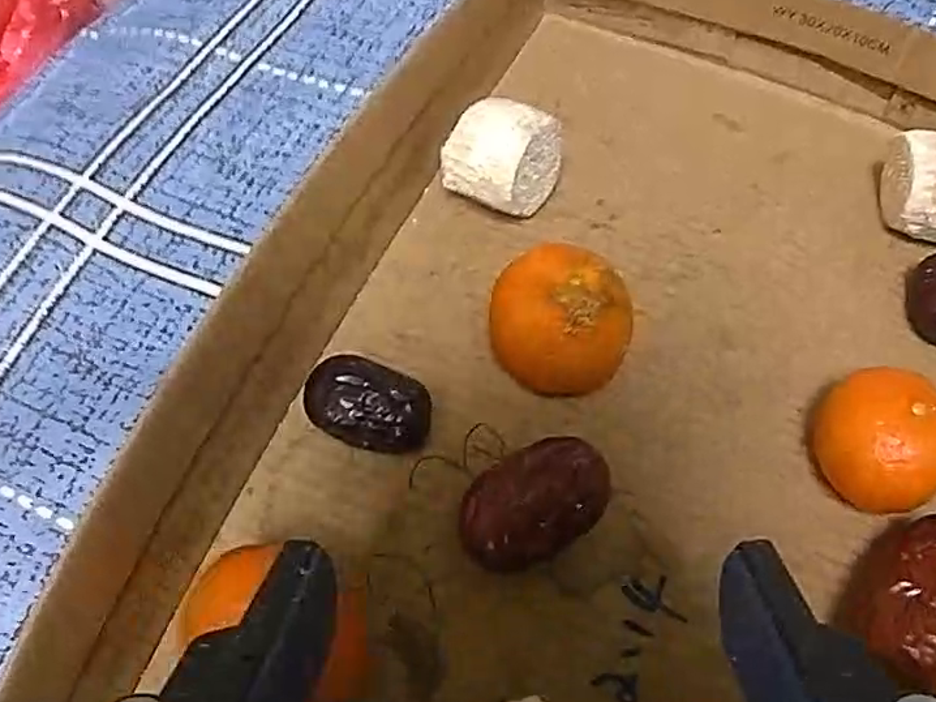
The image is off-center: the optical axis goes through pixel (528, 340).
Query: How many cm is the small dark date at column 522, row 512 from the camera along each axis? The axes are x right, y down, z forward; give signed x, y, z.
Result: (-0.2, 3.1, 14.8)
